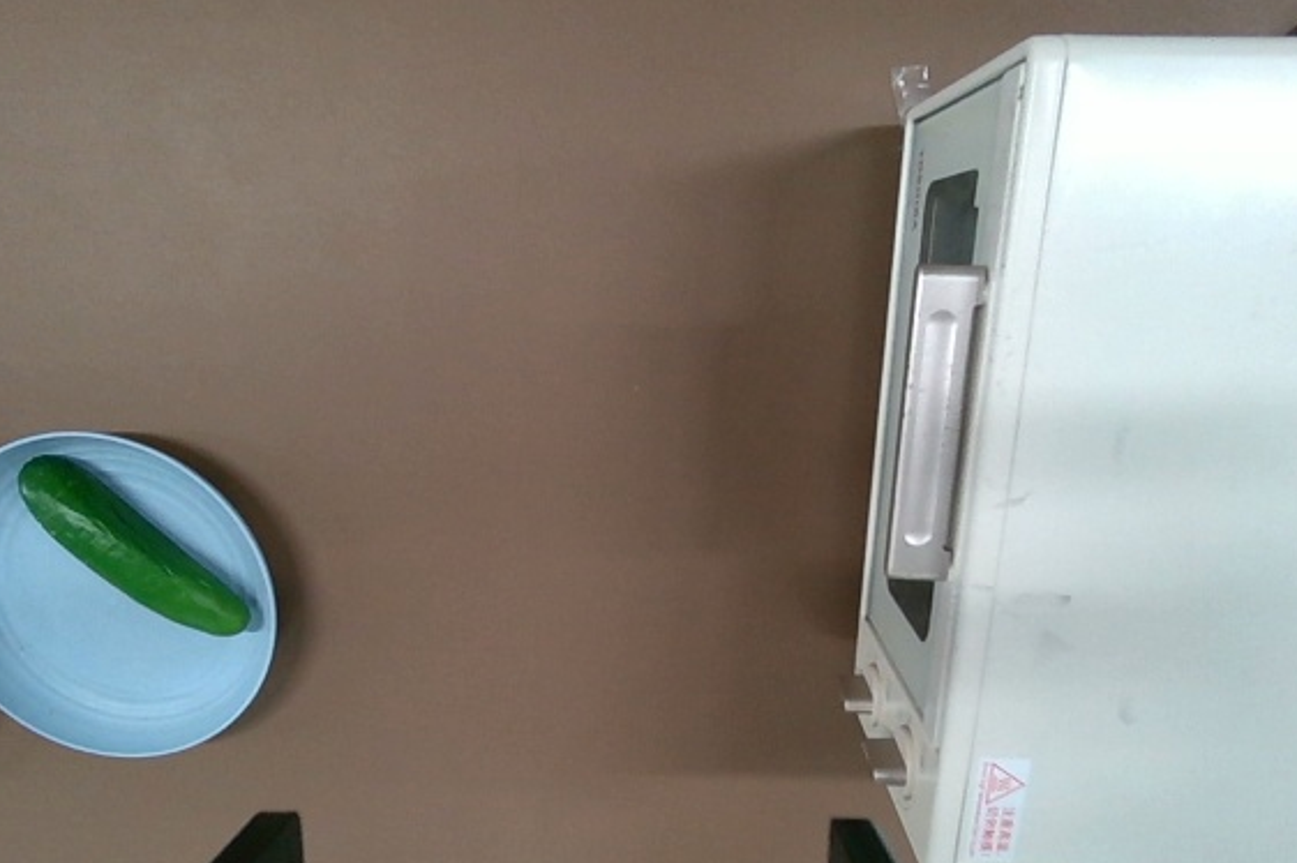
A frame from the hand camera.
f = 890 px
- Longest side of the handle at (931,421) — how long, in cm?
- about 13.3 cm
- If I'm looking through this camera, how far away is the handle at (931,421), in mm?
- about 369 mm
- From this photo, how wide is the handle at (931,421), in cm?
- about 2.4 cm
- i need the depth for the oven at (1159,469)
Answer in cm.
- about 35.7 cm
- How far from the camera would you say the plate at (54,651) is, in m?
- about 0.601 m
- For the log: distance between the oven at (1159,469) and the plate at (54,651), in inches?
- about 26.2 in
